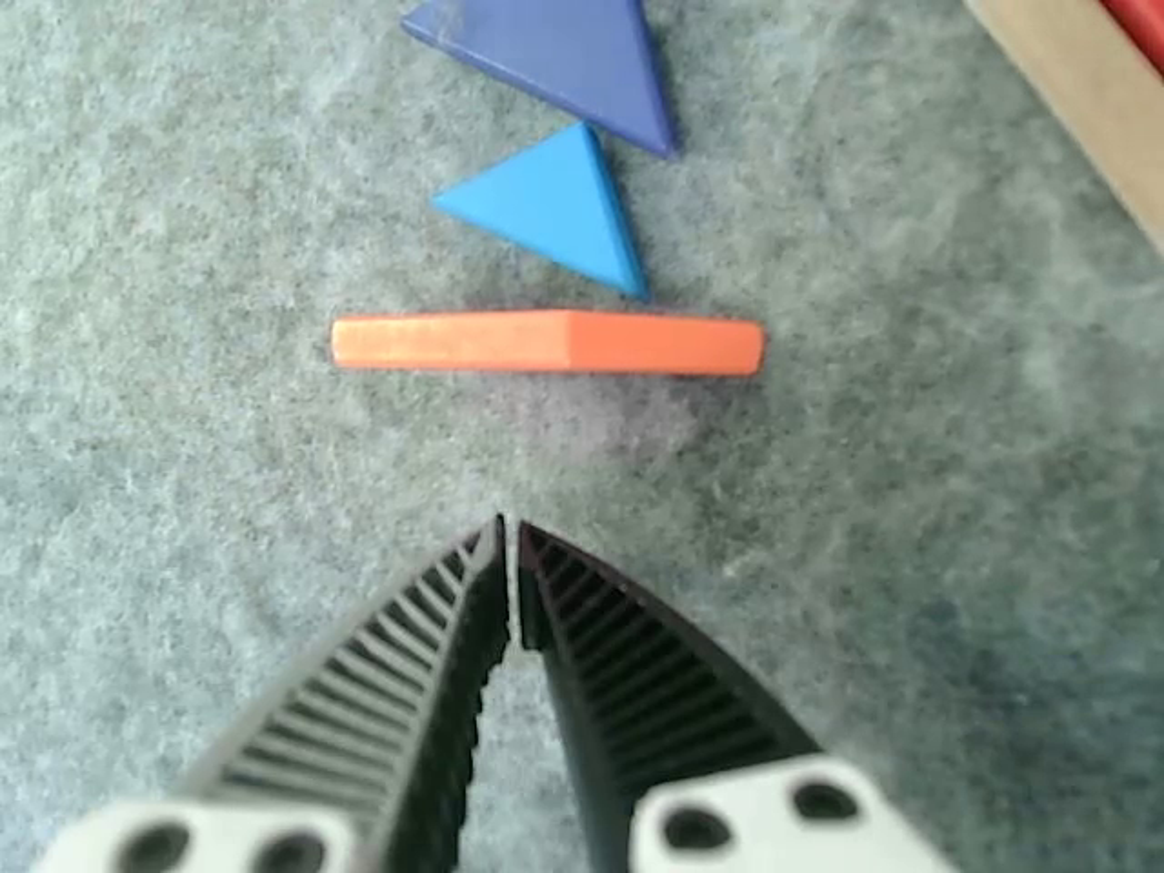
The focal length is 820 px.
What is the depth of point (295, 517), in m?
0.197
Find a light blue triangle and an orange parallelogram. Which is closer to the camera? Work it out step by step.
Light blue triangle: pixel (550, 204), depth ≈ 16.6 cm
Orange parallelogram: pixel (548, 344), depth ≈ 13.7 cm
Depths: 13.7 < 16.6
Closer to the camera: orange parallelogram
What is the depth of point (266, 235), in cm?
20.1
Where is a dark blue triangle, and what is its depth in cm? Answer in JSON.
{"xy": [555, 55], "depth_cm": 16.6}
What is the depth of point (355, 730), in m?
0.090
